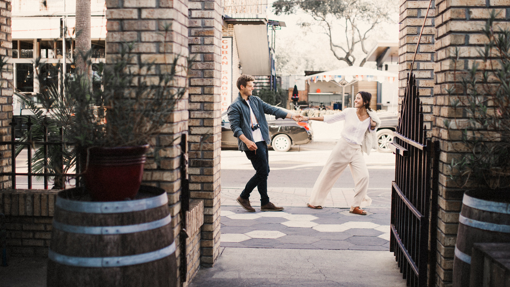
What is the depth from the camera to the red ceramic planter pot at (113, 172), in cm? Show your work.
Edge pixels: (85, 173), (143, 172)
True size across the line of sight ≈ 30.3 cm
Size in pixels = √((143 - 85)² + (173 - 172)²) = 58 px
Focal length ≈ 440 px
Depth = focal length × true size / size in pixels = 440 × 30.3 / 58 = 229.9 cm
